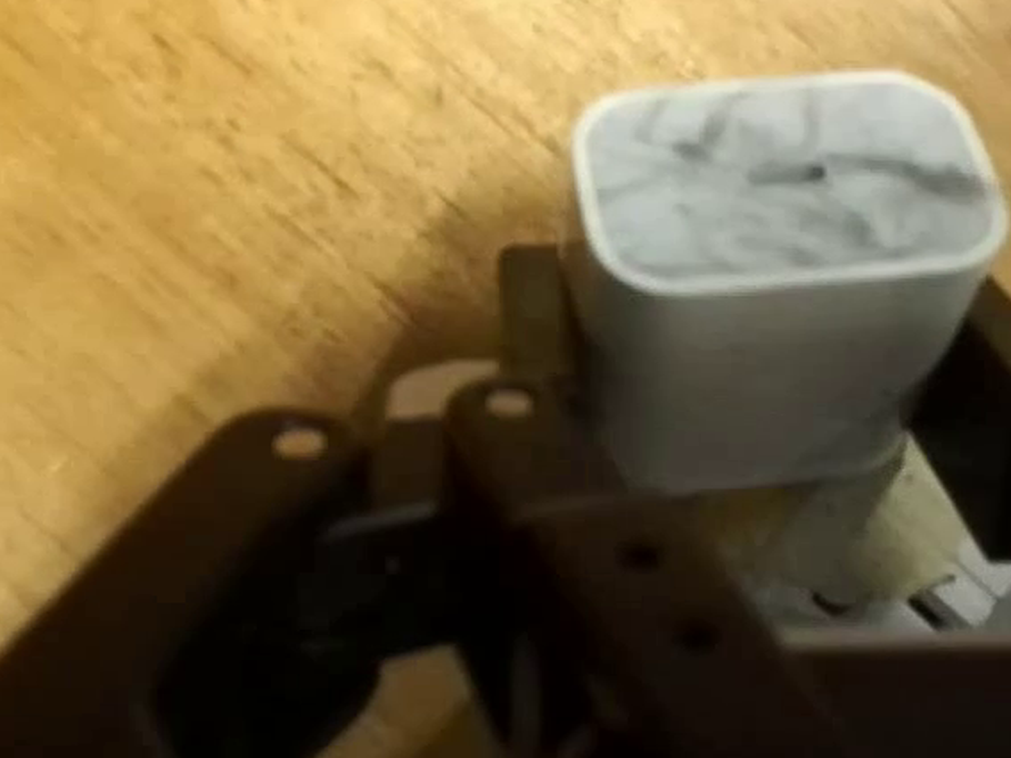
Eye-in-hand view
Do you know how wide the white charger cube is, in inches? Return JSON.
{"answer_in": 1.6}
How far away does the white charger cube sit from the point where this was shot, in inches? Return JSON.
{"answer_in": 5.0}
